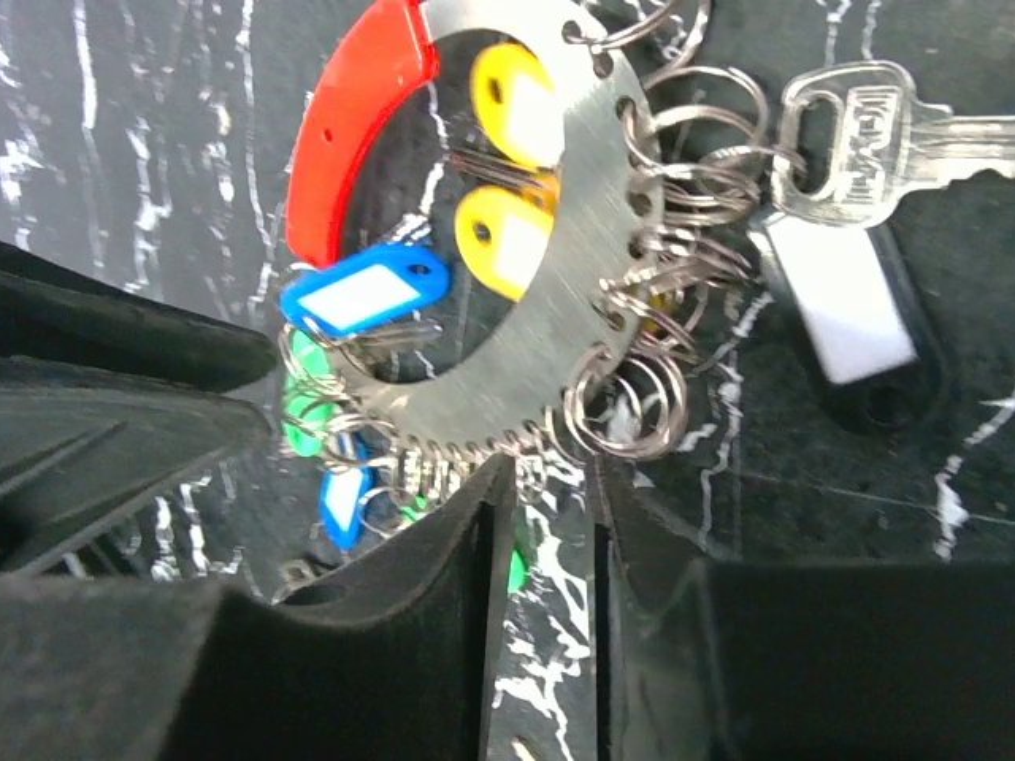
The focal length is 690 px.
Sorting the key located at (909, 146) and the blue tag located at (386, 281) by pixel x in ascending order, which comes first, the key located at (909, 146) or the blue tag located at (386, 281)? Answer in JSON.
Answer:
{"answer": "the blue tag"}
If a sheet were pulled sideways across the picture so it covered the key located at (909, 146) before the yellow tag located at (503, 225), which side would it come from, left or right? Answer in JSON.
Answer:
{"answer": "right"}
